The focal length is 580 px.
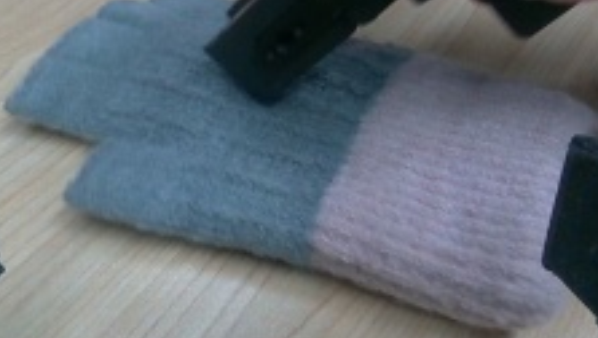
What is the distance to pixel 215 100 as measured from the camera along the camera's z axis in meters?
0.167

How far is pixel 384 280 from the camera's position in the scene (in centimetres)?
13.9

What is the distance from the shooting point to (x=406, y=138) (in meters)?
0.162

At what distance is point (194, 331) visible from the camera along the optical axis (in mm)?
134

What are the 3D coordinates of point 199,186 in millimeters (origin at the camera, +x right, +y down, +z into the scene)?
(-26, 4, 150)

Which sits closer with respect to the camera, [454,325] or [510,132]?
[454,325]

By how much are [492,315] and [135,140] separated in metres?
0.100

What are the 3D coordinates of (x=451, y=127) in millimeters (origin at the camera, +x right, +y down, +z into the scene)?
(41, -12, 165)

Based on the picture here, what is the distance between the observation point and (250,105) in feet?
0.550

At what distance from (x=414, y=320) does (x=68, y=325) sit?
0.080 m

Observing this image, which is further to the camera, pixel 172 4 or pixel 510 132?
pixel 172 4

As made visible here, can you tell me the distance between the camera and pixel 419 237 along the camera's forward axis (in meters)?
0.140

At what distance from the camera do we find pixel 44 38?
209 mm

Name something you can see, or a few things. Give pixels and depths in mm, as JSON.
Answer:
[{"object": "glove", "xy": [288, 167], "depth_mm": 155}]

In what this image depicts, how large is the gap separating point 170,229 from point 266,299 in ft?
0.097

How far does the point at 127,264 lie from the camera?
0.144 metres

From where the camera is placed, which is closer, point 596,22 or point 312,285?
point 312,285

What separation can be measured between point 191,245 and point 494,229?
0.072 m
